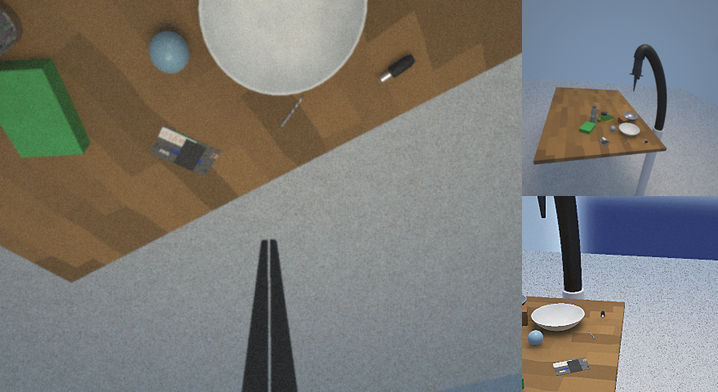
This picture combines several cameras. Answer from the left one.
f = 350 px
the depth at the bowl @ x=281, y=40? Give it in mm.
401
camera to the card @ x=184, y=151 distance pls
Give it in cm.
50.8
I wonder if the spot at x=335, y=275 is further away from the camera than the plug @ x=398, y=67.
Yes
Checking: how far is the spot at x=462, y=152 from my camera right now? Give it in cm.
163.1
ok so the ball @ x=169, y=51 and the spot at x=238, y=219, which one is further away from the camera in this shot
spot at x=238, y=219
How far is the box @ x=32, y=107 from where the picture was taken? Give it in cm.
42.5
